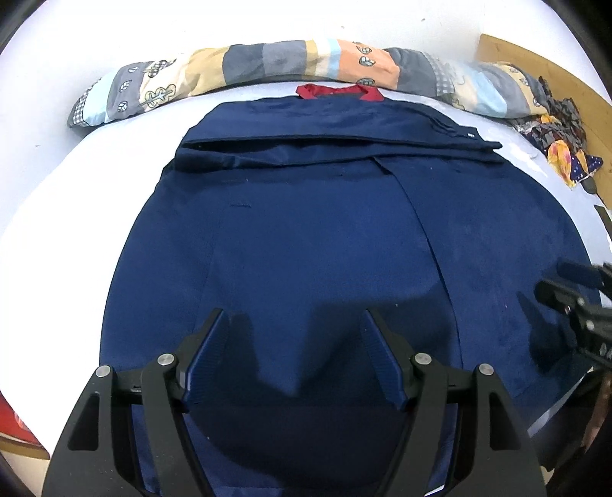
the point at (251, 444) further than 6 cm from cam
Yes
i need the depth for the point at (485, 151)
(Unit: centimeters) No need to be exact. Digits only.
25
Of the point at (486, 153) and the point at (285, 355), which is a longer way from the camera?
point at (486, 153)
